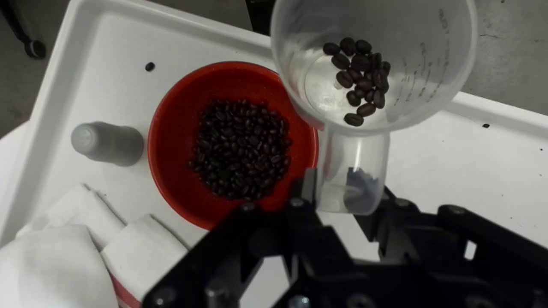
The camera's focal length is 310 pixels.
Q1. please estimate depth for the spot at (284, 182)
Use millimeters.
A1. Looks like 333 mm.

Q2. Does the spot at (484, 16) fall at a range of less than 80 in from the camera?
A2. Yep

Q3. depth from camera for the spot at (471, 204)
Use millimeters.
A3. Approximately 333 mm.

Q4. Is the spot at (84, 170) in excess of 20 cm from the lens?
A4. Yep

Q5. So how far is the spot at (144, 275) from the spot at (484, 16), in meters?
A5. Around 1.323 m.

